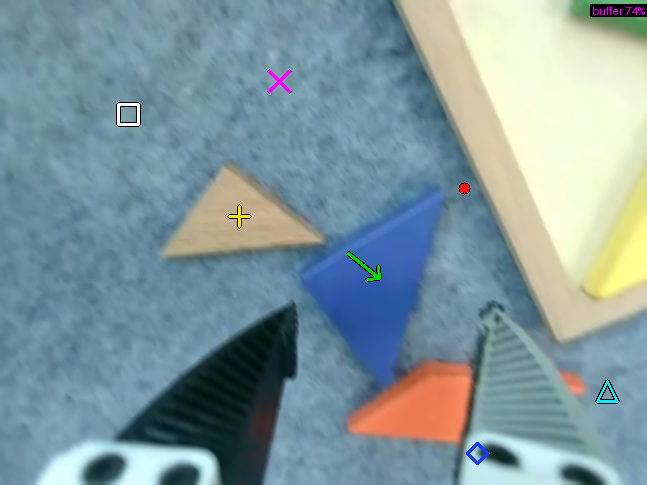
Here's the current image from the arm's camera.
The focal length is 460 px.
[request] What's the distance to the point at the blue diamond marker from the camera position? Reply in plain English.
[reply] From the lens, the point at the blue diamond marker is about 2.9in away.
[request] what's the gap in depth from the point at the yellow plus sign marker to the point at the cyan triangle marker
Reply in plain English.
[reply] From the camera, the point at the cyan triangle marker is more distant than the point at the yellow plus sign marker by 1.0in.
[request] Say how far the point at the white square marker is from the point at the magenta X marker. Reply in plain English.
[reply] The distance of the point at the white square marker from the point at the magenta X marker is about 1.7in.
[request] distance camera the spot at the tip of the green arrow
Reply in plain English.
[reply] In camera coordinates, the spot at the tip of the green arrow has a depth of 5.1in.
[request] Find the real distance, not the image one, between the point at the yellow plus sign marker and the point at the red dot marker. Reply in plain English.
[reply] Measured in 3D, the distance from the point at the yellow plus sign marker to the point at the red dot marker is 2.5in.
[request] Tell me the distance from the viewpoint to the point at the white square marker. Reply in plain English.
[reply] The range from the camera to the point at the white square marker is 5.0in.
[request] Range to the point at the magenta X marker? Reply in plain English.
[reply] The point at the magenta X marker lies at roughly 4.8in from the camera.
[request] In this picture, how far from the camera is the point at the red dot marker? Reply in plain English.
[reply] The camera sees the point at the red dot marker at a depth of 5.1in.
